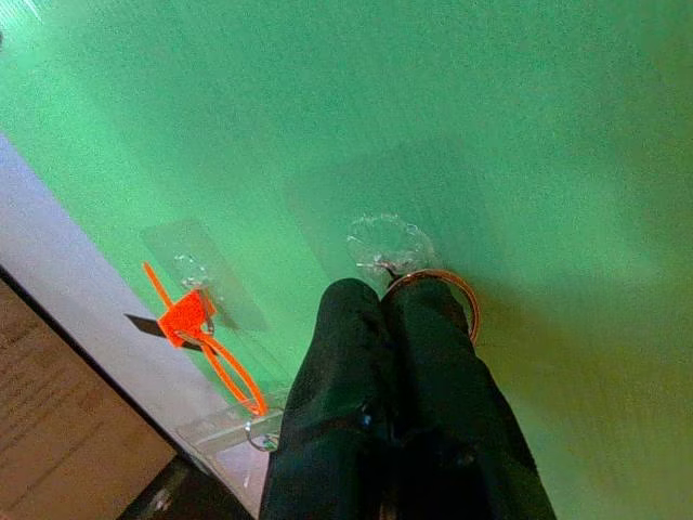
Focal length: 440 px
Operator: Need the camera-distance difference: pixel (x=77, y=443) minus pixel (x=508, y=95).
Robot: 0.508 metres.
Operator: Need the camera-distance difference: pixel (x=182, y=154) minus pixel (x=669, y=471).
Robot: 0.028 metres.
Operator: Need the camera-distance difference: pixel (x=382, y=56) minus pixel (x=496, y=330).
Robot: -0.026 metres.
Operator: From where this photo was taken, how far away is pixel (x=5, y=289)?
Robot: 0.533 metres.
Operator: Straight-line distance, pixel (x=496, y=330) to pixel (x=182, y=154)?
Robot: 0.098 metres.
